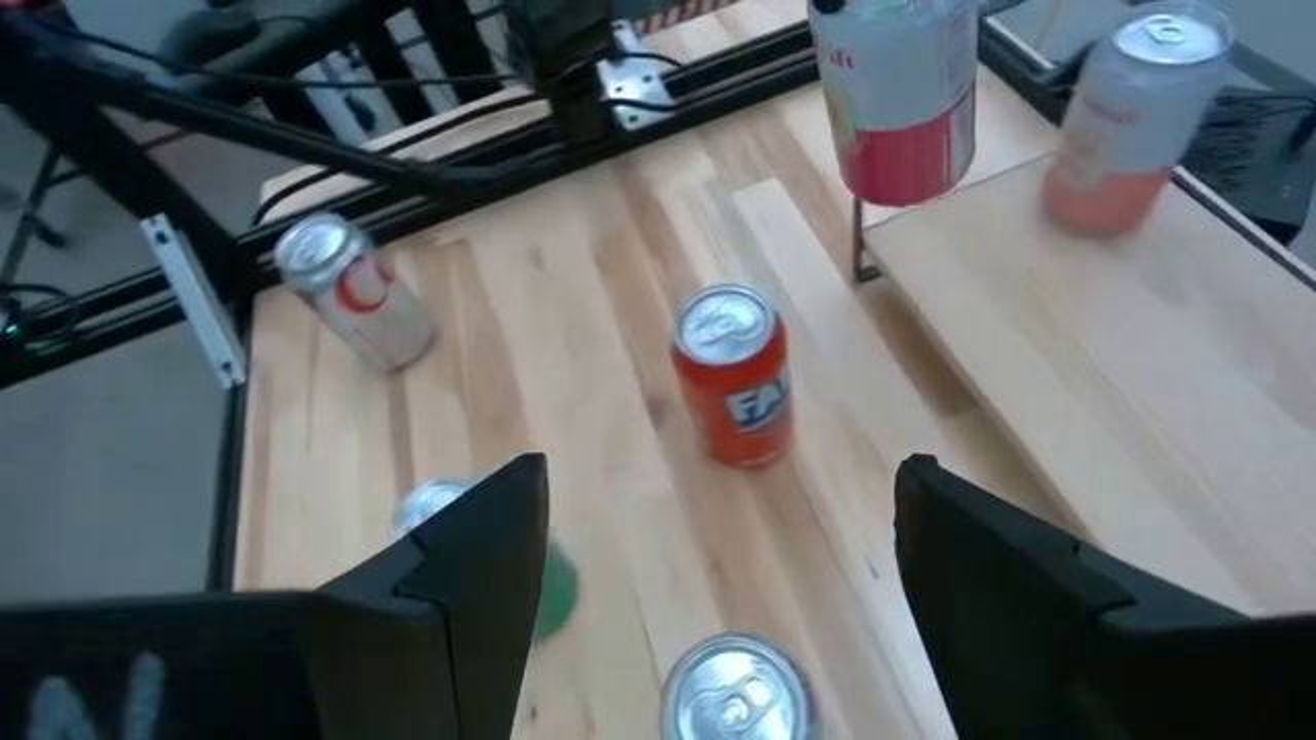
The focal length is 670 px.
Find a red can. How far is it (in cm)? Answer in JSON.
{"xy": [728, 346], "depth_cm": 35.3}
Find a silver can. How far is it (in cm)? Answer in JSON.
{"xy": [336, 270], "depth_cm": 46.2}
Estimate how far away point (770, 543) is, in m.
0.412
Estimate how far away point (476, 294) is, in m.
0.583
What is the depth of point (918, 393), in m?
0.448
